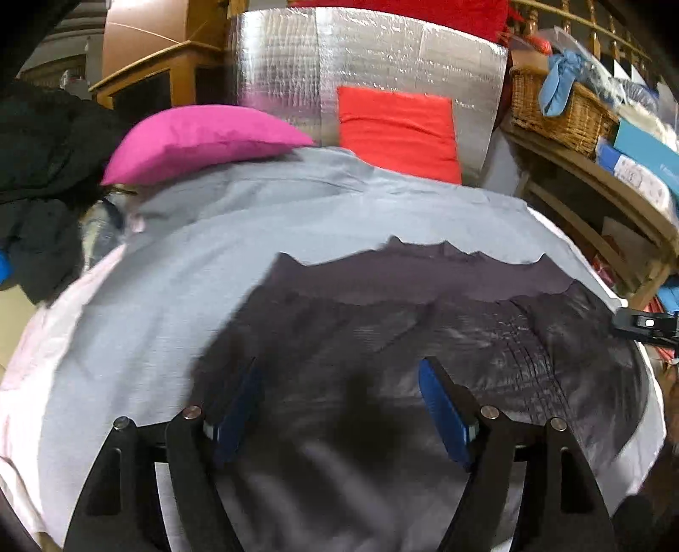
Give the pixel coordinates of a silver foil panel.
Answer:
(360,55)

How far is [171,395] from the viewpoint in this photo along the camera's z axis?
0.20 meters

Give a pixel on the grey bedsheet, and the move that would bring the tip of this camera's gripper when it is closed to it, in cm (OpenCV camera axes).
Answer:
(178, 263), offset (-23.8, -7.3, 20.1)

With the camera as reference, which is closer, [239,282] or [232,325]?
[232,325]

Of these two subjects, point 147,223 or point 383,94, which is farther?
point 383,94

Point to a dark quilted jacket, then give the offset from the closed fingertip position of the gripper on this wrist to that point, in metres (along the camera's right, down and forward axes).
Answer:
[424,331], offset (0.076, 0.002, 0.090)

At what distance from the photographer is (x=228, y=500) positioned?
0.407 ft

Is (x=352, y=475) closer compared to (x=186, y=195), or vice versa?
(x=352, y=475)

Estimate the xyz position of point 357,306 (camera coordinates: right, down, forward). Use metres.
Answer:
(0.017, 0.015, 0.245)

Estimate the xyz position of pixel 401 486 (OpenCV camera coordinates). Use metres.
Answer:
(0.039, 0.122, 0.126)

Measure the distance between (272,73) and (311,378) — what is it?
36.31 inches

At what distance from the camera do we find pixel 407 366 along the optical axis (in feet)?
0.64

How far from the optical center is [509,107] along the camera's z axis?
0.64 metres

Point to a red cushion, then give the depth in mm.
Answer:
(394, 123), 669 mm

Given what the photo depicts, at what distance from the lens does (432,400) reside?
9.2 centimetres

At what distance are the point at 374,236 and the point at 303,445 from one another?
315 millimetres

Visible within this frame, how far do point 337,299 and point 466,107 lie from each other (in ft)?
2.97

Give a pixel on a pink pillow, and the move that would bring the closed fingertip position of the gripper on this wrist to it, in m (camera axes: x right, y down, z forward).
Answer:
(203, 140), offset (-0.236, -0.295, 0.224)

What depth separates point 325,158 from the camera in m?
0.53

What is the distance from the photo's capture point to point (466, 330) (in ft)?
0.72

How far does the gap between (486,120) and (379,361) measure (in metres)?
0.99

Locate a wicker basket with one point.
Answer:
(581, 122)

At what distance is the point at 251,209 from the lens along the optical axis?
0.44 metres
